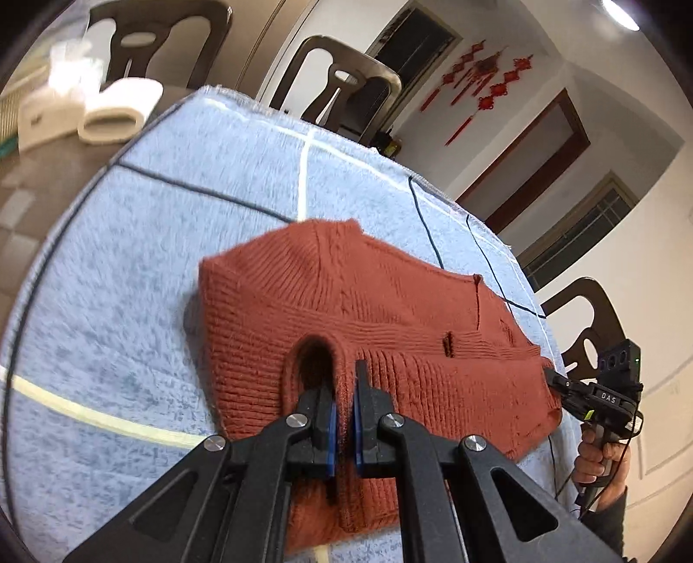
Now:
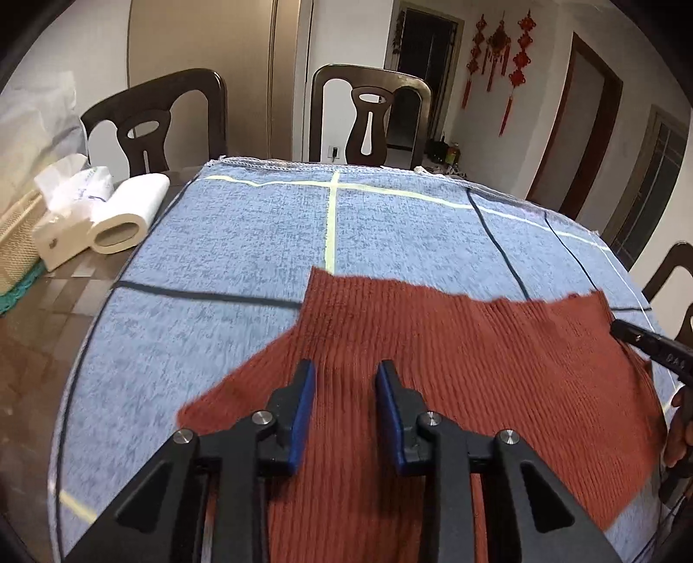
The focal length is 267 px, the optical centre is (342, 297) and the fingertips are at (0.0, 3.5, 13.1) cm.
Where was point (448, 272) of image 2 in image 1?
[386, 228]
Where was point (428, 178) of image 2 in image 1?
[382, 158]
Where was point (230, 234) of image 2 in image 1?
[223, 151]
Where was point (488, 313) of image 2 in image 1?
[410, 263]
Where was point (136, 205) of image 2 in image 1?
[138, 102]
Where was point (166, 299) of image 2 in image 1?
[165, 185]
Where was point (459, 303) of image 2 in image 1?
[391, 250]
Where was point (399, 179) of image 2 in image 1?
[360, 151]
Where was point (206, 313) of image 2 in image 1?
[204, 204]
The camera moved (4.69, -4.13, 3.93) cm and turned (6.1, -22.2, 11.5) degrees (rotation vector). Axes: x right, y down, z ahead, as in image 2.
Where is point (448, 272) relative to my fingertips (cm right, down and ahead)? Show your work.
Same point in image 1: (386, 228)
Lens distortion: small
Corrected for the turn = (386, 228) rotated by (-6.1, 22.2, -11.5) degrees = (488, 231)
Shift in y = 231 - 272 = -41 px
Pixels from centre = 231 - 297 = -66 px
Depth = (focal length * move down - pixels from centre * move ahead) / shift = (267 * (-4.13) - (-66) * 3.93) / (-41) = (-1102.71 - (-259.38)) / (-41) = -843.33 / (-41) = 20.6 cm
Right of the camera: about 8.7 cm
Down from the camera: about -2.0 cm
From the fingertips = (right, down, depth) - fingertips = (8.7, -2.0, 20.6) - (0.0, 3.5, 13.1) = (8.7, -5.5, 7.5) cm
Would closing now pinch that exact spot? no
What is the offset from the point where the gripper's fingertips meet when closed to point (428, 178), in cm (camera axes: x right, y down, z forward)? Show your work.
Same point in image 1: (382, 158)
Lens distortion: too large to triangulate
Estimated depth: about 28.9 cm
Right of the camera: about 10.4 cm
Down from the camera: about -14.4 cm
From the fingertips = (right, down, depth) - fingertips = (10.4, -14.4, 28.9) - (0.0, 3.5, 13.1) = (10.4, -17.9, 15.8) cm
Would closing now pinch that exact spot? no
